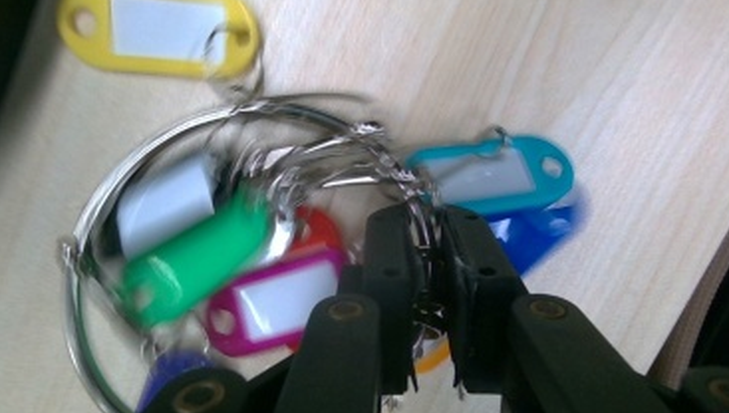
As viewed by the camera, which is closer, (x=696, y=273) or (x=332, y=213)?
(x=332, y=213)

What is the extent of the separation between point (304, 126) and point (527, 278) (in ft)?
0.264

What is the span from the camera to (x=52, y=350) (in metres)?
0.125

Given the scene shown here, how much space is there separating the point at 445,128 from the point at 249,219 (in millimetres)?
59

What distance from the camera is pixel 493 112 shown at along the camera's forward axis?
0.121m

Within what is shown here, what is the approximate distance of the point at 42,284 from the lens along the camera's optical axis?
121 mm

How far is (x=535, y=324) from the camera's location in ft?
0.219

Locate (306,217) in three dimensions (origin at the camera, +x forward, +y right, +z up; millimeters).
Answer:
(104, -14, -3)

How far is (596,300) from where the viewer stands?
0.133m

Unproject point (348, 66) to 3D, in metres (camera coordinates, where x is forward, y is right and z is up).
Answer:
(0.117, -0.004, 0.038)

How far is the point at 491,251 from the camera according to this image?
8.2 centimetres

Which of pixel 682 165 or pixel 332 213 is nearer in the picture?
pixel 332 213

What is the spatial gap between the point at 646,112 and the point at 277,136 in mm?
108

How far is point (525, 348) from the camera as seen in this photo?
2.57 inches

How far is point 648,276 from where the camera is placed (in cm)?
13.2

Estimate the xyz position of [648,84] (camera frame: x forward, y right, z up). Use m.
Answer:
(0.123, 0.083, 0.036)

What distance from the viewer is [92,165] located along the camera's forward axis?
0.383ft

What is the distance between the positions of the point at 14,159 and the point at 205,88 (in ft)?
0.173

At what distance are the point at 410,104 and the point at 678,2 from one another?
8.2cm

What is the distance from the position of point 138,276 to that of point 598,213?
0.130 metres
